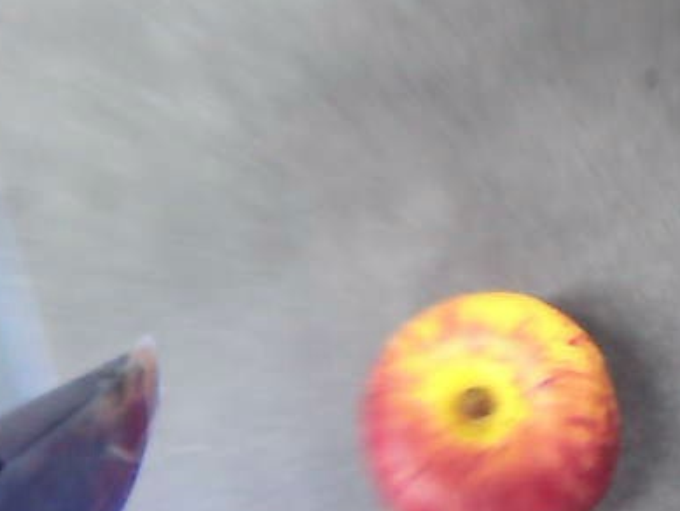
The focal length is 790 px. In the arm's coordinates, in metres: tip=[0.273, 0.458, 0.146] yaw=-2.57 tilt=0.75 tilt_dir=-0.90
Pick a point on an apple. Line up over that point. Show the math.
Apple: at (488, 403)
Going straight down, the gripper lands at: (455, 416)
Offset right in the image ≈ 0.008 m
Offset up in the image ≈ 0.003 m
Image right, in the arm's axes = (cos(yaw), sin(yaw)) = (cos(-2.57), sin(-2.57)) = (-0.841, -0.541)
Image up, in the arm's axes = (-sin(yaw), cos(yaw)) = (0.541, -0.841)
Move = offset right × image right + offset up × image up = 0.008 × (-0.841, -0.541) + 0.003 × (0.541, -0.841) = (-0.005, -0.007) m
New position = tip + move = (0.273, 0.458) + (-0.005, -0.007) = (0.268, 0.451) m
Distance to move = √((-0.005)² + (-0.007)²) = 0.009 m
Lined up before moving (within 0.02 m)? 0.009 < 0.02, so yes
